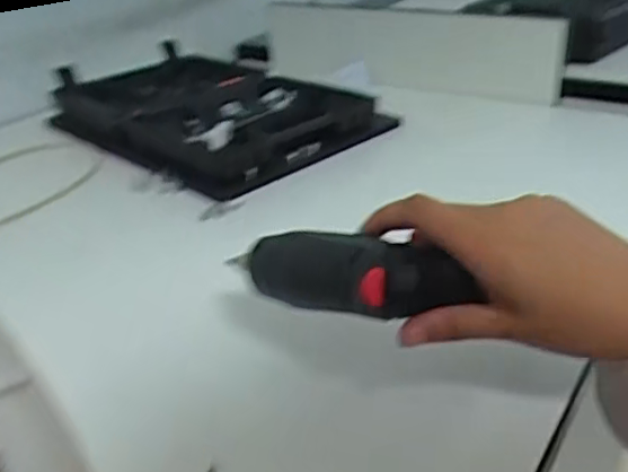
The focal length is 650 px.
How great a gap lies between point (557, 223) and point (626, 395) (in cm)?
10.6

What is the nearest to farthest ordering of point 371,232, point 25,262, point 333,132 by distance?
point 371,232, point 25,262, point 333,132

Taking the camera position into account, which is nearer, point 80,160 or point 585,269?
point 585,269

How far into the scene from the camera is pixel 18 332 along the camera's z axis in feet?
1.893

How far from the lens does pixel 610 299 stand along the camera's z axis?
28.6 cm

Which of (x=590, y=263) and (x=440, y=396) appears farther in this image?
(x=440, y=396)

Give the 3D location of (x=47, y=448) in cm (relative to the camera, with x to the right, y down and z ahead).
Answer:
(-10.5, 8.4, 25.6)

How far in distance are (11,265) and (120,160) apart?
0.151 m

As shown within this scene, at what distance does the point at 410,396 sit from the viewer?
34.2 cm

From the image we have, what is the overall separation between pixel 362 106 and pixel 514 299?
1.501ft

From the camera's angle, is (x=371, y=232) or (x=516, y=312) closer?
(x=516, y=312)

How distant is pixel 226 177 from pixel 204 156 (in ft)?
0.097

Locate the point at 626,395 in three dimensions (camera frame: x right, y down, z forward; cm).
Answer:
(16.0, 8.2, 33.3)

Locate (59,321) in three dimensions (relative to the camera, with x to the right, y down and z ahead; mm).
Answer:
(-227, 76, 580)

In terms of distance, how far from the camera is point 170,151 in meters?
0.594

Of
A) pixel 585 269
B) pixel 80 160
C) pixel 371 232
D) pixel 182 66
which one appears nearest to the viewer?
pixel 585 269

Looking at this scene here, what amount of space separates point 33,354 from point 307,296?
34.7 centimetres

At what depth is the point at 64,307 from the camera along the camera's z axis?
0.577 meters

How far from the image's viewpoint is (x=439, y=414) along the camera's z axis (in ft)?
1.104

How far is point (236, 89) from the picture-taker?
0.810 meters

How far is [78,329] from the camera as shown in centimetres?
58.3

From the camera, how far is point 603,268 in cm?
28.9

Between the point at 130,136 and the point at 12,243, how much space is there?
0.501ft
